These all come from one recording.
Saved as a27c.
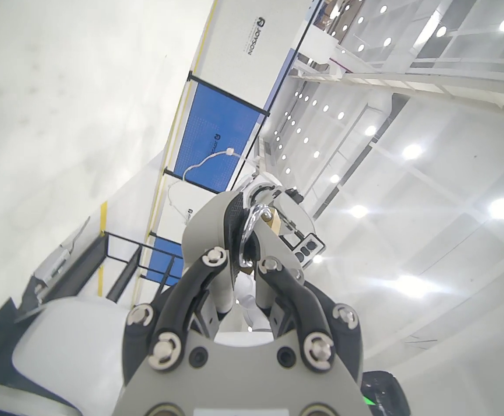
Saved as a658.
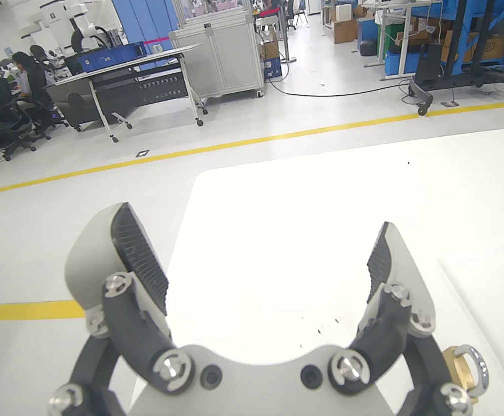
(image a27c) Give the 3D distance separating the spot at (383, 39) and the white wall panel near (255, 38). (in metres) 7.66
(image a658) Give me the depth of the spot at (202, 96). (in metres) 2.95
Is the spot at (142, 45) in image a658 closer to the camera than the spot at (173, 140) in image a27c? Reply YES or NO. YES.
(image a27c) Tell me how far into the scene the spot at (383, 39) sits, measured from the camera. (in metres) 7.18
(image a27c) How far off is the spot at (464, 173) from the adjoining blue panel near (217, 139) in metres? 5.88
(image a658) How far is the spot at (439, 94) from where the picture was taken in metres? 2.09
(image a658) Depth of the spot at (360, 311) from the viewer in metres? 0.26
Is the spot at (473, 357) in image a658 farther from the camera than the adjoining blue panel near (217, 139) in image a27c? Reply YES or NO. NO.
